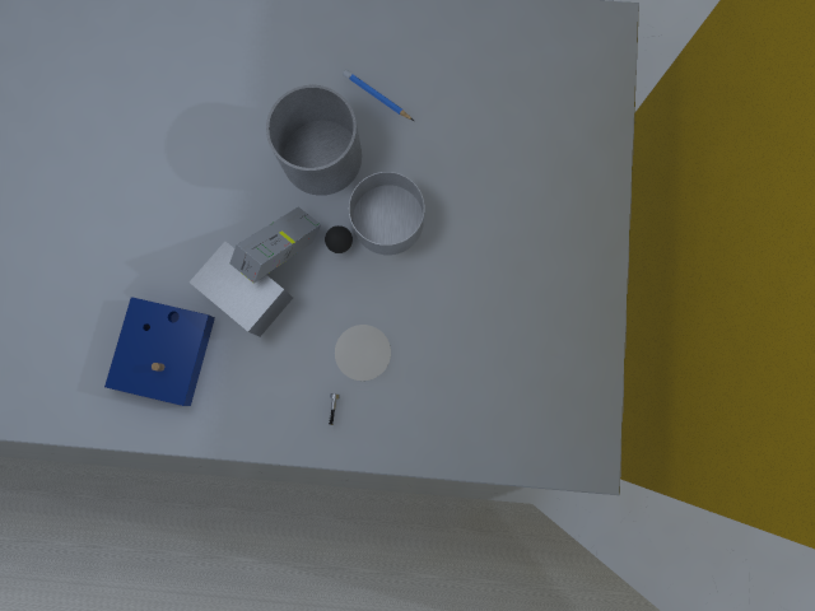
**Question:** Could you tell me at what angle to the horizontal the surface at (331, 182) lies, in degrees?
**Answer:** about 90°

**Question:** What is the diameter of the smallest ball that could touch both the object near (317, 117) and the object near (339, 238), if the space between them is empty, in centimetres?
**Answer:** about 5.9 cm

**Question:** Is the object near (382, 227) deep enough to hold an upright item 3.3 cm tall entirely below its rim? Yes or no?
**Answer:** yes

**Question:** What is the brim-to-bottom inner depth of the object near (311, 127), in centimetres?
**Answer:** about 11.4 cm

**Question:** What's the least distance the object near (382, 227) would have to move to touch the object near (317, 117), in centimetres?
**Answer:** about 2.9 cm

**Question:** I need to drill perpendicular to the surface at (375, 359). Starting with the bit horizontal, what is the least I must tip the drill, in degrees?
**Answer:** about 90°

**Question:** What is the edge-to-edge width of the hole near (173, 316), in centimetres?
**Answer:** about 1.7 cm

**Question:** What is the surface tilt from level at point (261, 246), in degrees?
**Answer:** about 42°

